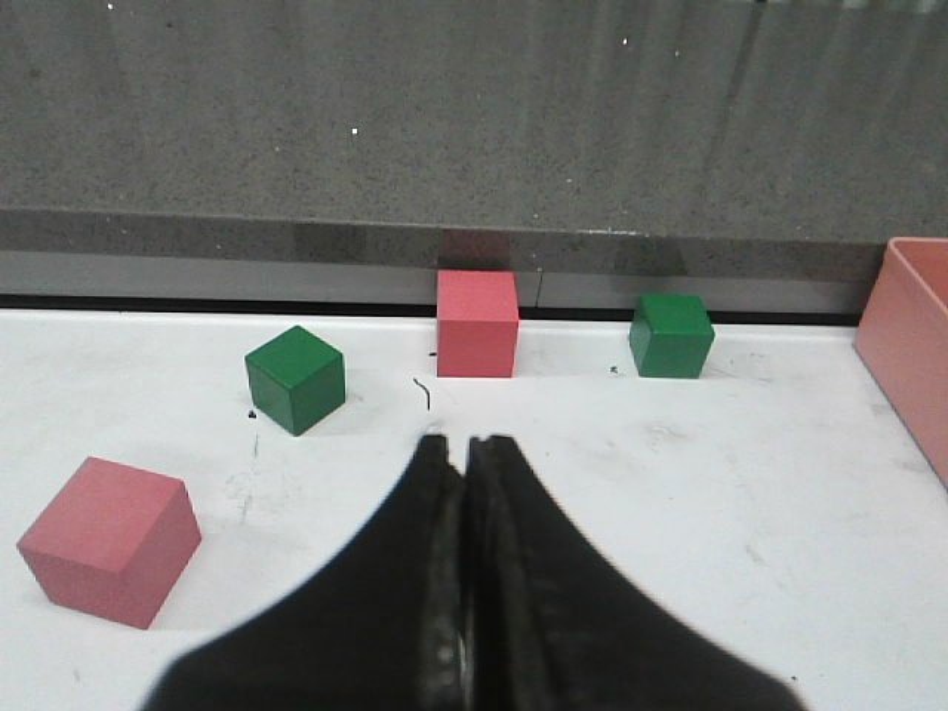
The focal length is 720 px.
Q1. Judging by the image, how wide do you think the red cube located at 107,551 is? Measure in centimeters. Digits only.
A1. 7.9

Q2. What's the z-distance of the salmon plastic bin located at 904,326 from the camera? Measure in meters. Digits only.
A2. 0.551

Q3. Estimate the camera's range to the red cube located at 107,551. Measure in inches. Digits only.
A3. 14.5

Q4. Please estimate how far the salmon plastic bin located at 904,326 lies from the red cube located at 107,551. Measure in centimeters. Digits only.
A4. 55.1

